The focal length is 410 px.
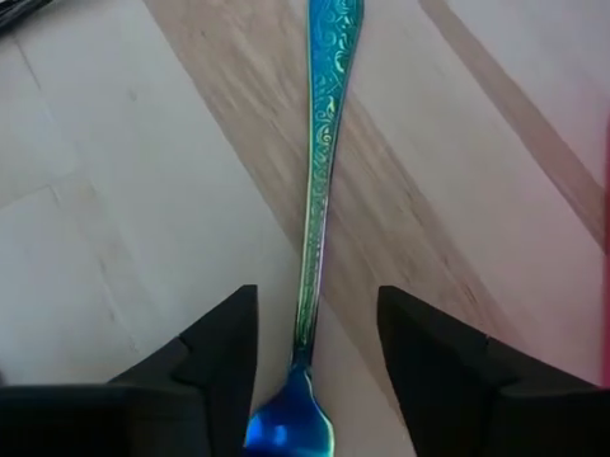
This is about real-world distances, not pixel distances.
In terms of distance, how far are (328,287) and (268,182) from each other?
0.04 metres

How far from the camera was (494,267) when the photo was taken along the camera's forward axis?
133mm

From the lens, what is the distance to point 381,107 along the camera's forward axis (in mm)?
141

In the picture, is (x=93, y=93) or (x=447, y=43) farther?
(x=447, y=43)

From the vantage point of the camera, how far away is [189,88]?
13.2cm

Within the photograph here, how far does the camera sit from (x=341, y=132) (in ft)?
0.45

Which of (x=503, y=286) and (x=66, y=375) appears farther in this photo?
(x=503, y=286)

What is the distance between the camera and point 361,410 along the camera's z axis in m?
0.12

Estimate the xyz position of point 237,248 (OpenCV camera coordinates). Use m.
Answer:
(-0.020, 0.006, 0.122)

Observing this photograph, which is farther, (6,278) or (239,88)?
(239,88)

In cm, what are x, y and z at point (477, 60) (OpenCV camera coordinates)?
(6.2, -6.1, 15.2)

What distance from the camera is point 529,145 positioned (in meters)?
0.15

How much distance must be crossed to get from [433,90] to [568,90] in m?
0.05

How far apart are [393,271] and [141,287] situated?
0.245 ft

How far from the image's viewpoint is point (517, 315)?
0.13m

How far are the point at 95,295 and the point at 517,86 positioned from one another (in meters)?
0.16

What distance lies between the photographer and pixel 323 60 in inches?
5.40

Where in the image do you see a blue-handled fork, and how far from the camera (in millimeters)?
(318,217), 125 millimeters
